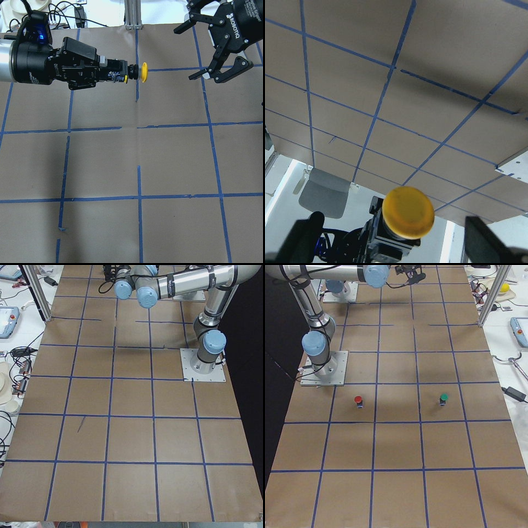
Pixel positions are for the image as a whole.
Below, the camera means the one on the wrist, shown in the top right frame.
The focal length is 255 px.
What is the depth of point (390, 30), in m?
0.555
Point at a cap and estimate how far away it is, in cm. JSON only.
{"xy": [409, 212], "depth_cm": 25.4}
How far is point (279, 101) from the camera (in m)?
0.972
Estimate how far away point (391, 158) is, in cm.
105.8
